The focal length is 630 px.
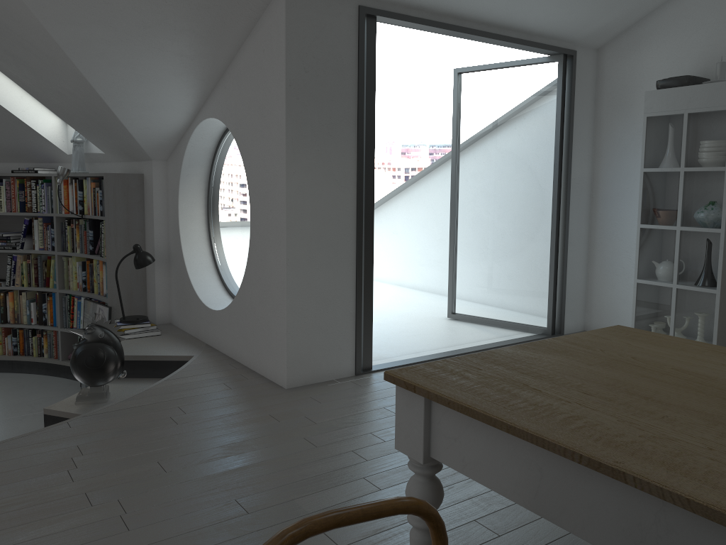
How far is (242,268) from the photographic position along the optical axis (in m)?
20.2

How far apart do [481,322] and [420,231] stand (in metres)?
2.09

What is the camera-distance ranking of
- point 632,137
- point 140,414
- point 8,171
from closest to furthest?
point 140,414, point 632,137, point 8,171

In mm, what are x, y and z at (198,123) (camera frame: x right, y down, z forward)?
(-1287, -1017, 4929)

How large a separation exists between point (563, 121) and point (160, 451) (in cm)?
404

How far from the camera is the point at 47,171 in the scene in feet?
20.9

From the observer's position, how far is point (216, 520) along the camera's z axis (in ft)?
7.83

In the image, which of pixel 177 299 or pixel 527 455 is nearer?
pixel 527 455

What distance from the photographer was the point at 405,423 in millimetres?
1575

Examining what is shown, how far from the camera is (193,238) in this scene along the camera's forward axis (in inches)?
216

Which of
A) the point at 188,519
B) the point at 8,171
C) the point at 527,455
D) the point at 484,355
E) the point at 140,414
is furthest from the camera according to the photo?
the point at 8,171

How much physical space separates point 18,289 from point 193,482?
15.4 ft

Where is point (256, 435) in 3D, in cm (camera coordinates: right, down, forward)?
(-54, 93, 320)

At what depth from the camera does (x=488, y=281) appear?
86.4 feet

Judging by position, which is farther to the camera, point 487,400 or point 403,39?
point 403,39

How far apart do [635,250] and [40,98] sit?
5185 millimetres

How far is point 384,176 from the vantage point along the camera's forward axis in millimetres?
19808

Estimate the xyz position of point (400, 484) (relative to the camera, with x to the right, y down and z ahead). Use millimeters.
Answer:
(159, 987, 2691)

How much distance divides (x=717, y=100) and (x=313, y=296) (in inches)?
119

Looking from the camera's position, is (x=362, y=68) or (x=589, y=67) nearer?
(x=362, y=68)

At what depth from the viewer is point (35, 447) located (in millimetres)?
3028

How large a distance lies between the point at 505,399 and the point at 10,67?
4954mm

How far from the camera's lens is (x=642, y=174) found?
4715 millimetres
